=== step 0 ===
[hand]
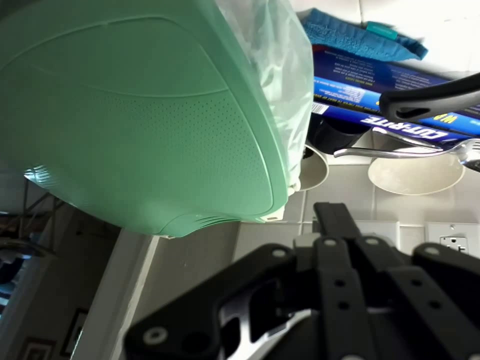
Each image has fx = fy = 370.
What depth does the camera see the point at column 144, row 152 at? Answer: 262 millimeters
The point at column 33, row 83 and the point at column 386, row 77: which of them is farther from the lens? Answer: the point at column 386, row 77
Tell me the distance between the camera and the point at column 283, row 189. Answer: 251 millimeters
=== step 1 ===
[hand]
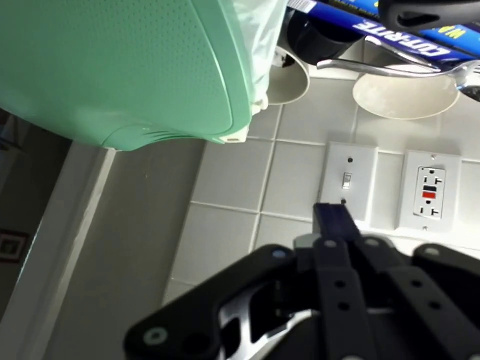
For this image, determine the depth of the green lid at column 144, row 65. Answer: 189 millimeters
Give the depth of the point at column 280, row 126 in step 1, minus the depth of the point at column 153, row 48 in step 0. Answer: 341 millimeters
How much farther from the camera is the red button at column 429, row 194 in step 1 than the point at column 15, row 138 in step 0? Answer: 132 millimeters
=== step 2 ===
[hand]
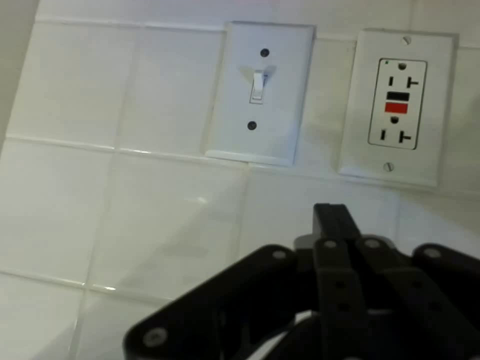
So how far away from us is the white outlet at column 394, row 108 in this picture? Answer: 258 millimeters
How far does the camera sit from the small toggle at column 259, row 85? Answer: 283 millimeters
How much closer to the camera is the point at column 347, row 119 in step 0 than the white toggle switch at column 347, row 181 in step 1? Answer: 66 millimeters
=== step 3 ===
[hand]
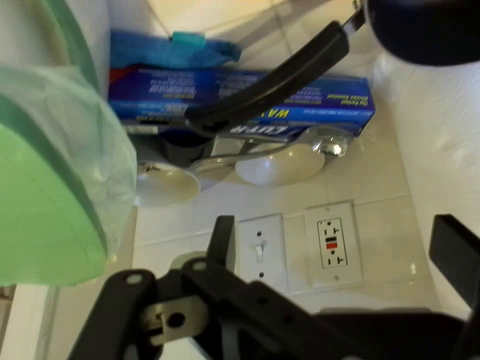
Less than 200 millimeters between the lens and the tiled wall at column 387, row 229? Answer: no
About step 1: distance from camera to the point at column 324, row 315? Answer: 84 millimeters
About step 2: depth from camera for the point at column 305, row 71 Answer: 279 millimeters
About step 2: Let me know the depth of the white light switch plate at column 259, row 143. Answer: 275 millimeters
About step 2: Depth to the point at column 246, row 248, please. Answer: 269 millimeters
